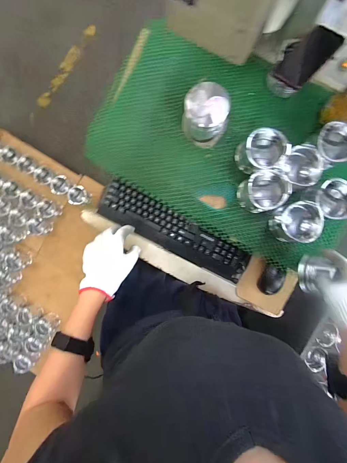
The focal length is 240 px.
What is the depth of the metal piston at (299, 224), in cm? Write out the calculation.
Edge pixels: (268, 222), (324, 222)
Real size: about 13.3 cm
Apparent size = 324 - 268 = 56 px
Depth = focal length * real size / apparent size = 240 * 13.3 / 56 = 57.0 cm
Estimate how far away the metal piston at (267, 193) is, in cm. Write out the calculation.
Edge pixels: (237, 191), (292, 191)
Real size: about 13.0 cm
Apparent size = 292 - 237 = 55 px
Depth = focal length * real size / apparent size = 240 * 13.0 / 55 = 56.7 cm
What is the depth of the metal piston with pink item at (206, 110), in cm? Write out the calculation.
Edge pixels: (206, 81), (206, 147)
Real size: about 15.4 cm
Apparent size = 147 - 81 = 66 px
Depth = focal length * real size / apparent size = 240 * 15.4 / 66 = 56.0 cm
